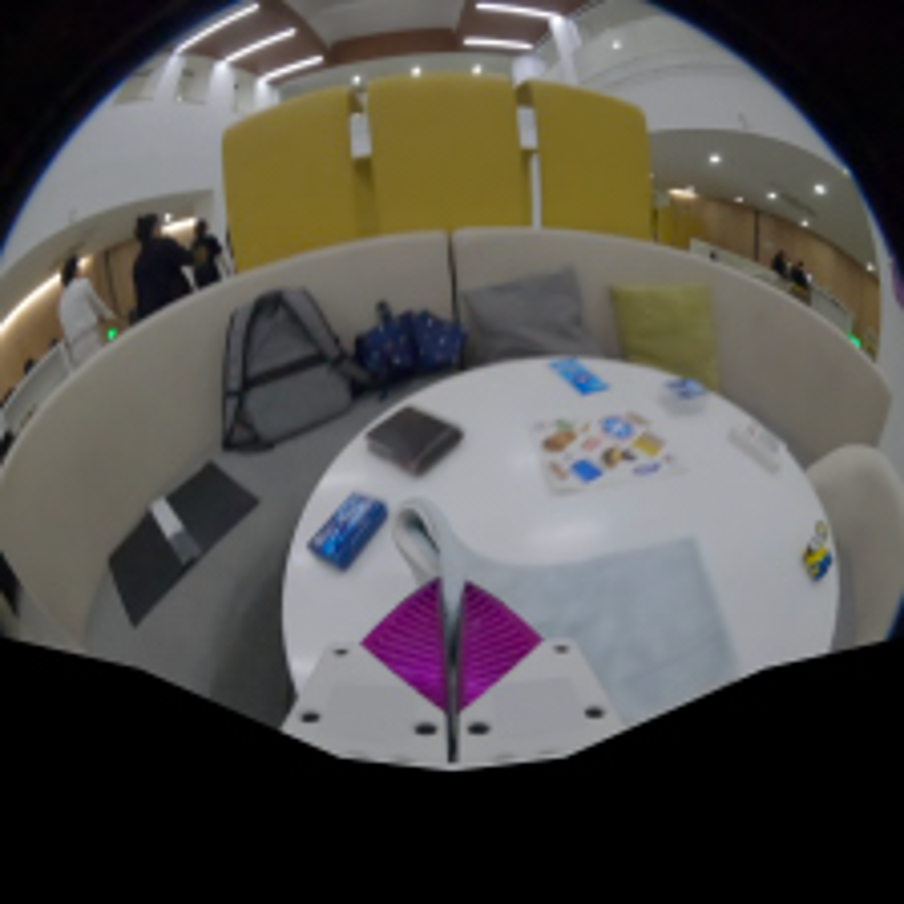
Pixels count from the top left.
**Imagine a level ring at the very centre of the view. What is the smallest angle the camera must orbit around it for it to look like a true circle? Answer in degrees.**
51

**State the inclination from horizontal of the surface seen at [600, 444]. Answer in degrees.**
1

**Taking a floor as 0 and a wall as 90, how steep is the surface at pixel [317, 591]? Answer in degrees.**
0

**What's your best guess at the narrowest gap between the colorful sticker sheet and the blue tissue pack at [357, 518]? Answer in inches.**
8.1

